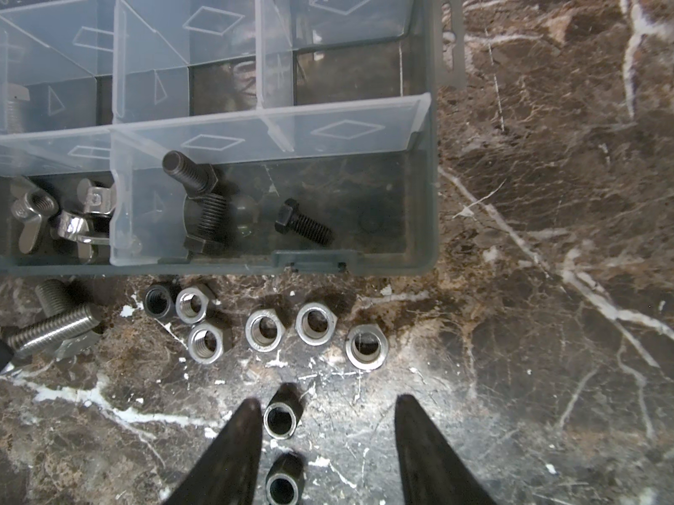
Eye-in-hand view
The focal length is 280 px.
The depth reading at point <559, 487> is 15.8 cm.
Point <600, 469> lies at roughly 15.5 cm from the camera.
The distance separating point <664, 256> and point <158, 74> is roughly 29.2 cm.
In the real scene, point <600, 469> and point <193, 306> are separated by 24.9 cm, point to point.
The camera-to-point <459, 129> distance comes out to 16.8 cm.
